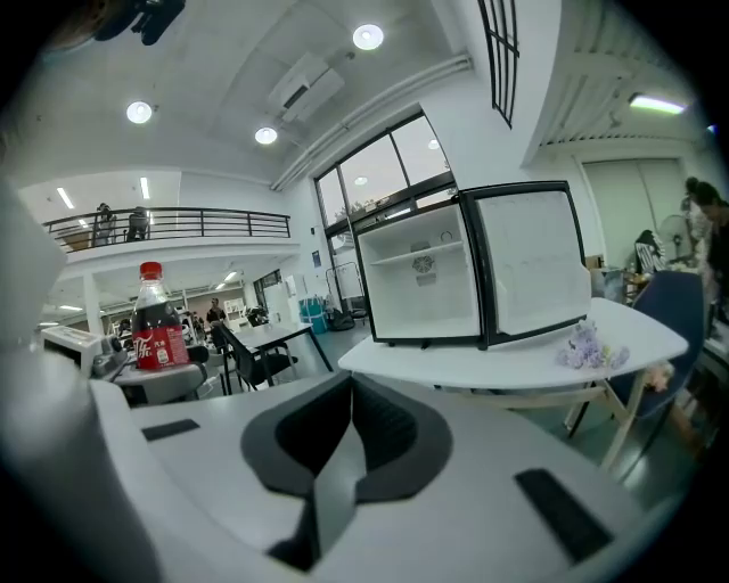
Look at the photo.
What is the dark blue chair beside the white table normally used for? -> It is normally used for sitting on.
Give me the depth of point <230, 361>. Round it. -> It's 5 ft away.
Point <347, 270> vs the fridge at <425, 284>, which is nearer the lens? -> the fridge at <425, 284>
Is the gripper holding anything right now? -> No, the gripper's jaws are empty.
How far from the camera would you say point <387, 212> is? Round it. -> I'd estimate 12 ft.
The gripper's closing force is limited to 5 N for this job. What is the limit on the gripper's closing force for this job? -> The closing force is limited to 5 N.
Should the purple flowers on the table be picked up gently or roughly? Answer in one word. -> Gently
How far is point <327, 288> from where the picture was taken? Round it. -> Close to 16 ft.
